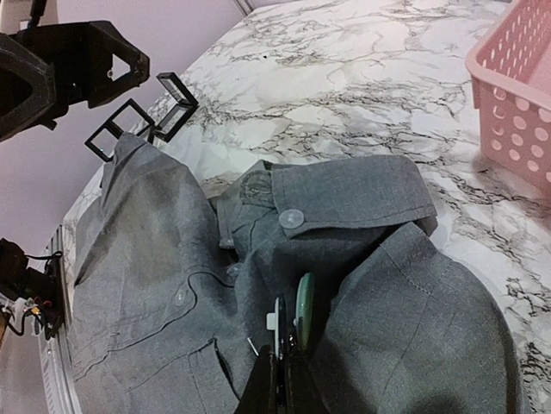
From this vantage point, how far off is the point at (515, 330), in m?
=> approx. 0.117 m
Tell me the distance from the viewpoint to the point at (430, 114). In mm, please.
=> approx. 222 mm
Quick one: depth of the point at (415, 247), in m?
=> approx. 0.150 m
